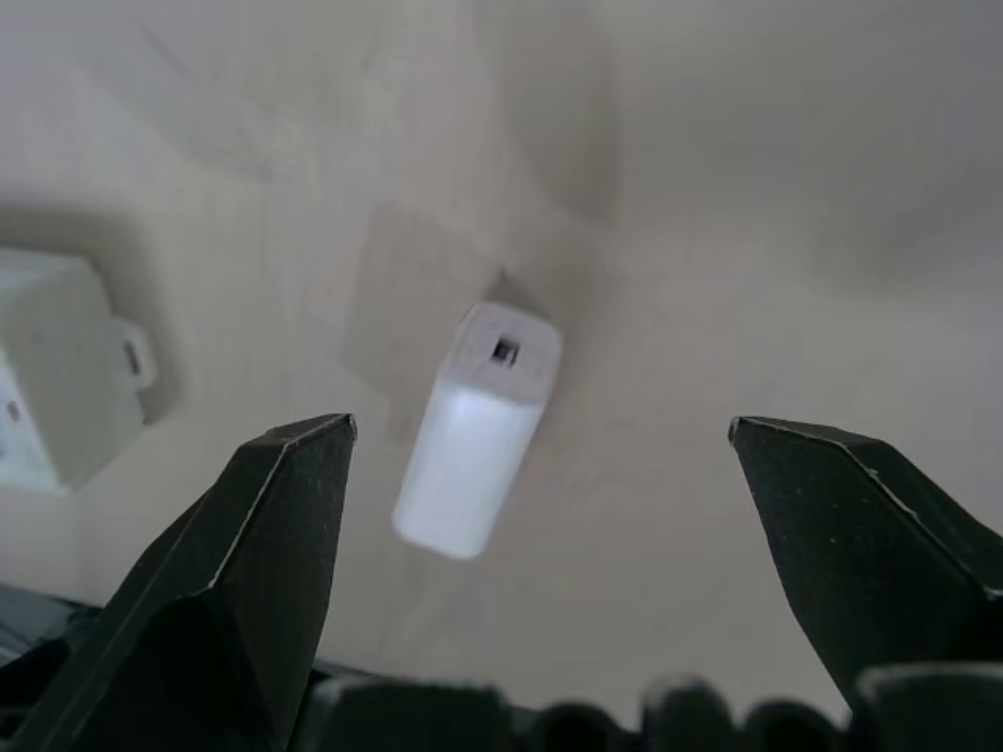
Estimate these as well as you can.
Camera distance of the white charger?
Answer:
12.7 centimetres.
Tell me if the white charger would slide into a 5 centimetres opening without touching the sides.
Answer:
Yes.
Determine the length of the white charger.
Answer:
6.1 centimetres.
